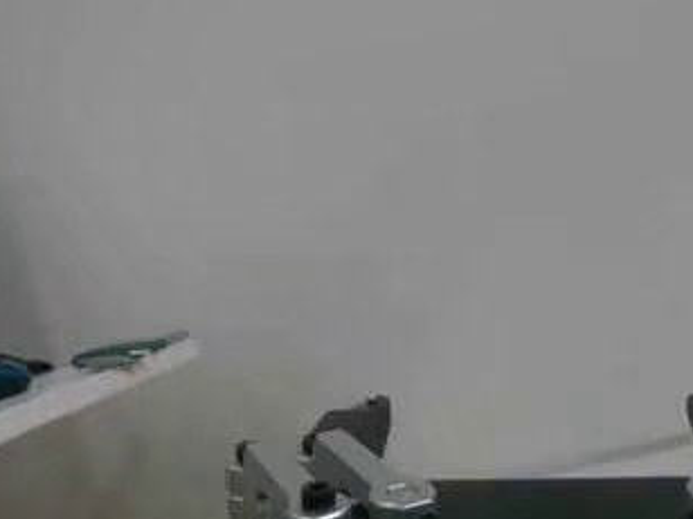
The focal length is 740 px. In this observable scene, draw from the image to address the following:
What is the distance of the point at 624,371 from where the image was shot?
25.74 inches

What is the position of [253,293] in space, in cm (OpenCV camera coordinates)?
(-8.8, 3.3, 76.9)

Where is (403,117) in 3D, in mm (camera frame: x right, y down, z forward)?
(55, -132, 693)

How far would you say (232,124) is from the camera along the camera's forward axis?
29.61 inches

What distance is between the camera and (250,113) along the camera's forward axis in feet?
2.442

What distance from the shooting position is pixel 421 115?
686 millimetres

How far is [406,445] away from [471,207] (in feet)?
0.801

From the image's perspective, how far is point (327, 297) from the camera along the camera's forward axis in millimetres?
743

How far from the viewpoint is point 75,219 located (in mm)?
825

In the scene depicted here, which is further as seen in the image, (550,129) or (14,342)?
(14,342)

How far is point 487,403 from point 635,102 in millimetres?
313

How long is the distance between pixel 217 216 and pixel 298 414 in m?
0.212

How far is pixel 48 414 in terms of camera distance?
0.512m

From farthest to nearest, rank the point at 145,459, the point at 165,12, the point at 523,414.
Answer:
the point at 145,459 > the point at 165,12 > the point at 523,414

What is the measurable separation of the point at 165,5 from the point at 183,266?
0.255 meters

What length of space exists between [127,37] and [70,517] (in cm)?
50.9

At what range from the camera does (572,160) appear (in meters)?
0.644

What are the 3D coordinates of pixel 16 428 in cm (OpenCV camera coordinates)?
(-19.2, 10.0, 49.1)

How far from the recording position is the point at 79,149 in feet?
2.667

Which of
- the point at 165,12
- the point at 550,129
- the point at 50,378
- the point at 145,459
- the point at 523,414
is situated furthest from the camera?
the point at 145,459

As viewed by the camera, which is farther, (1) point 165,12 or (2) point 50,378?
(1) point 165,12

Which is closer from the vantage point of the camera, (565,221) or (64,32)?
(565,221)

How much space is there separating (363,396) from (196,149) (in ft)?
0.960
